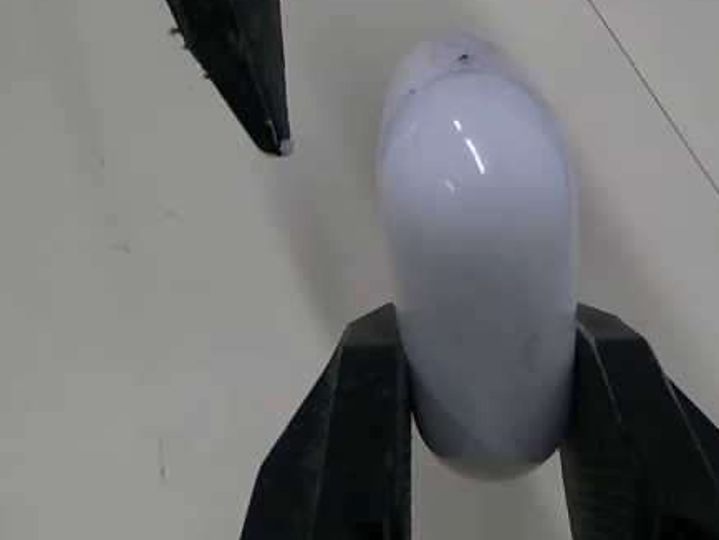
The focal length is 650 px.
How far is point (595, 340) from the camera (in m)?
0.075
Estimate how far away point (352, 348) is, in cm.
7.3
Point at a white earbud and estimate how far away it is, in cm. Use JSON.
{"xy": [476, 171], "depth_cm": 6.6}
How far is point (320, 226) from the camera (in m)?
0.221
